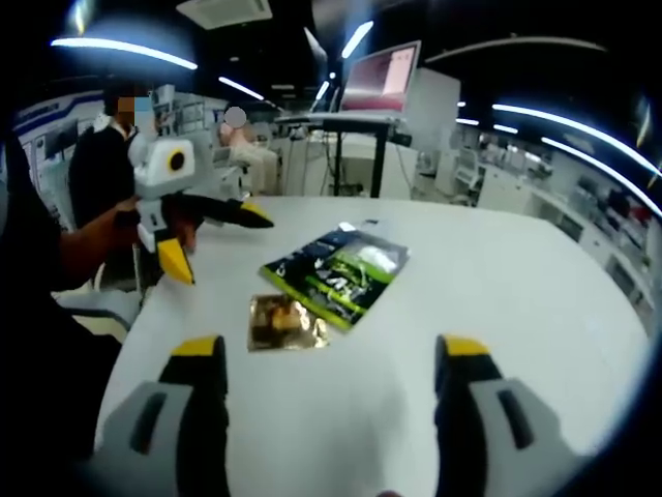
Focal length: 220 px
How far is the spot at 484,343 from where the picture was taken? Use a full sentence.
Seen from the camera, the spot at 484,343 lies at a depth of 0.154 meters.
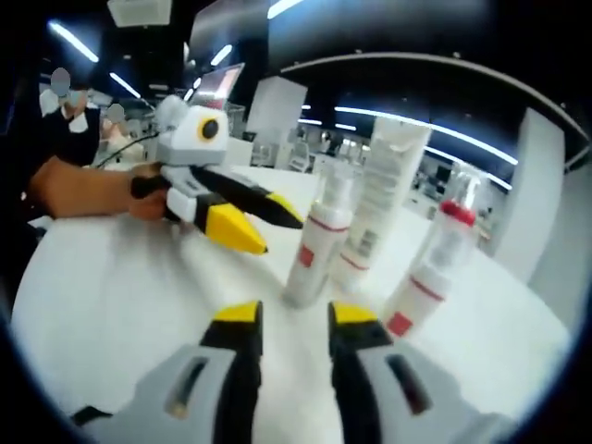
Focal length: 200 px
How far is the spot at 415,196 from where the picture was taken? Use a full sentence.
Seen from the camera, the spot at 415,196 lies at a depth of 1.934 meters.
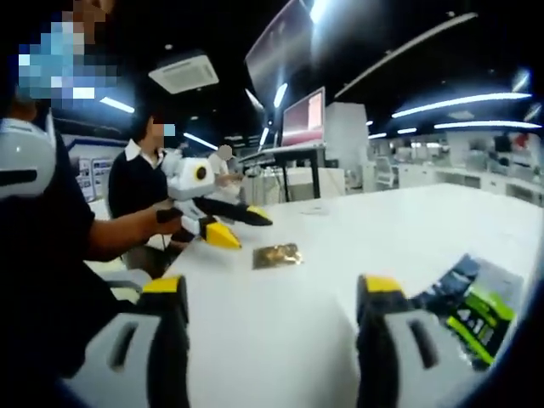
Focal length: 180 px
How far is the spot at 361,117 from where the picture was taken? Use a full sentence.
Seen from the camera, the spot at 361,117 lies at a depth of 4.146 meters.
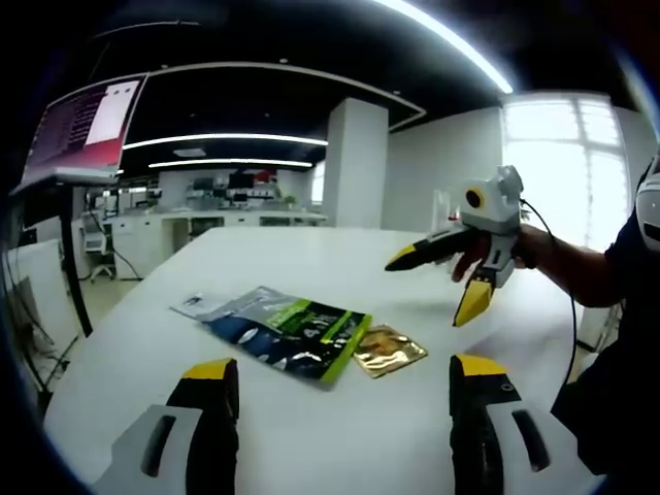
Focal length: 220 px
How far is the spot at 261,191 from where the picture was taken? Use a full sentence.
Seen from the camera, the spot at 261,191 lies at a depth of 4.947 meters.
